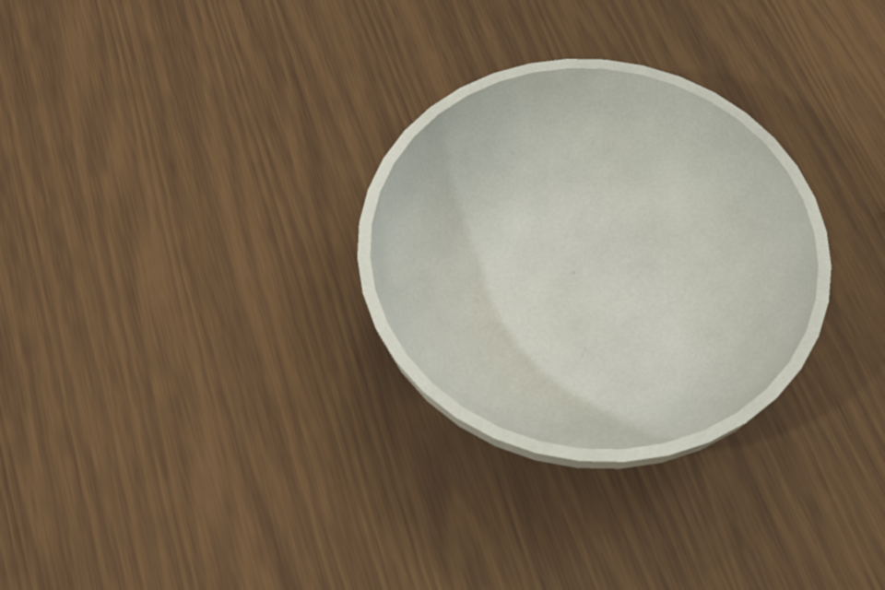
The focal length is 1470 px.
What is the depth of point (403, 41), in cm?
43.0
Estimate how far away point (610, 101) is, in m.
0.388
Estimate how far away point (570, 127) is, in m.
0.392
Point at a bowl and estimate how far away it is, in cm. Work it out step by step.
Pixel: (594, 263)
Endpoints: (359, 263), (830, 263)
Span in pixels = 830 − 359 = 471 px
Actual span ≈ 11.3 cm
Depth = focal length × actual span / span in pixels = 1470 × 11.3 / 471 = 35.3 cm
